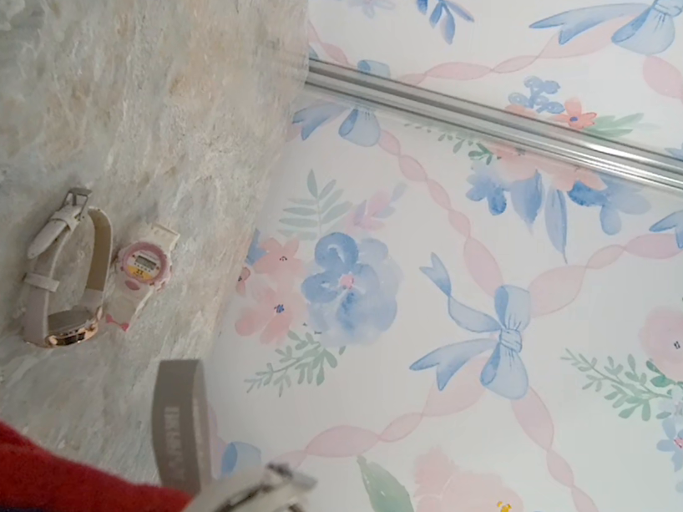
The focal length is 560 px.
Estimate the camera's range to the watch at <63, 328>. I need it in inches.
10.3in
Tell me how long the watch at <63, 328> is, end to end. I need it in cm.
7.0cm
